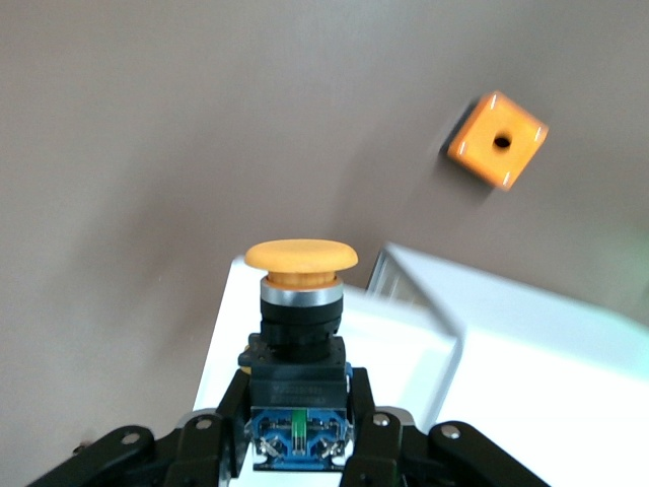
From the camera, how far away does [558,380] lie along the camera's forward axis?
0.276 m

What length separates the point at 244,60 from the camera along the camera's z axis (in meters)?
0.458

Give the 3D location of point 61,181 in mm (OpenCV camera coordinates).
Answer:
(-331, -80, 484)

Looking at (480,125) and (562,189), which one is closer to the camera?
(480,125)

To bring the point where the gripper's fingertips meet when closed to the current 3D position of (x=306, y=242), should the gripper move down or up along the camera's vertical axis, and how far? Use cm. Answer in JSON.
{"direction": "up", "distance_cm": 6.1}

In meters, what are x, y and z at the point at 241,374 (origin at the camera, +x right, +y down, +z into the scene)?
(-0.032, 0.049, 0.149)

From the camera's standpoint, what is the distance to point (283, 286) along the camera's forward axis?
138 millimetres

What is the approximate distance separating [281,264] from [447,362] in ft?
0.641

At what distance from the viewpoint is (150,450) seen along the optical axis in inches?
4.27

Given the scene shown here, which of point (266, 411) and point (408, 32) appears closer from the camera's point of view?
point (266, 411)

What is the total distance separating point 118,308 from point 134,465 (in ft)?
1.595

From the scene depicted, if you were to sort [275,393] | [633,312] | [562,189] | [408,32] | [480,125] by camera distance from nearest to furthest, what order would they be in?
[275,393]
[480,125]
[408,32]
[562,189]
[633,312]

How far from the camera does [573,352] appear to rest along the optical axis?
288 mm

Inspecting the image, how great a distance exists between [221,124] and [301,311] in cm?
39.6

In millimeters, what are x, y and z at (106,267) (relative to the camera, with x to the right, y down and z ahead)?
(-290, 29, 514)

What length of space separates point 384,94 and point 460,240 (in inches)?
8.36

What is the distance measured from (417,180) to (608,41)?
0.912ft

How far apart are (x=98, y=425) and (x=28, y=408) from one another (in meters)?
0.099

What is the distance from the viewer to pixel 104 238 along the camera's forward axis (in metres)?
0.504

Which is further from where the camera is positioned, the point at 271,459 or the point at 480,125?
the point at 480,125

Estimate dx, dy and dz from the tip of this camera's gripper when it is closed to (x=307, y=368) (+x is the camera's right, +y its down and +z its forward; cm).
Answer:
(0.4, -1.7, -2.8)

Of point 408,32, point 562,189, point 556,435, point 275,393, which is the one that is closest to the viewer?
point 275,393

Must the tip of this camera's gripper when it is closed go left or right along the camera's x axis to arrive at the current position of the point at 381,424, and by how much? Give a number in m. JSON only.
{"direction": "right", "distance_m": 0.027}

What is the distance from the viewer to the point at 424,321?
0.990 ft

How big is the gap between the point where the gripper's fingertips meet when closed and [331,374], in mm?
34

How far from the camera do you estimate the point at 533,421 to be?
282 millimetres

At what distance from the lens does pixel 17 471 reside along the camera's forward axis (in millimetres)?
585
